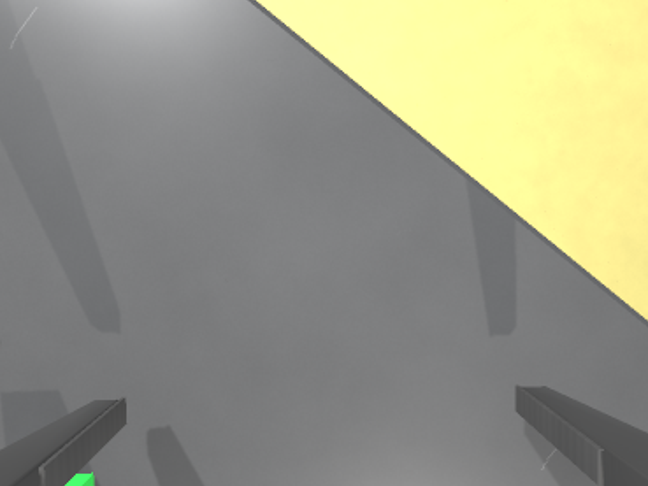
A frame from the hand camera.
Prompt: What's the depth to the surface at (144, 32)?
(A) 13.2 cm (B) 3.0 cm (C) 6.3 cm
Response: A

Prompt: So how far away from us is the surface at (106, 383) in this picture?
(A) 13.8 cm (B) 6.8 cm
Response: A

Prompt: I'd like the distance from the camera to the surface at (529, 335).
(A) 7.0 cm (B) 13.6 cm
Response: B

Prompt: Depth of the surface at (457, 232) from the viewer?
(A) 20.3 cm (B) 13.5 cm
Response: B

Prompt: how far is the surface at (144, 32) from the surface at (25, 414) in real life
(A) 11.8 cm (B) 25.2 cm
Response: A

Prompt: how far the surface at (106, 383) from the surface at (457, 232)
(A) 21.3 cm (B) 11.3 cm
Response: B

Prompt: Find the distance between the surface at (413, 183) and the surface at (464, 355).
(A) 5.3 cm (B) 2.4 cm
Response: A

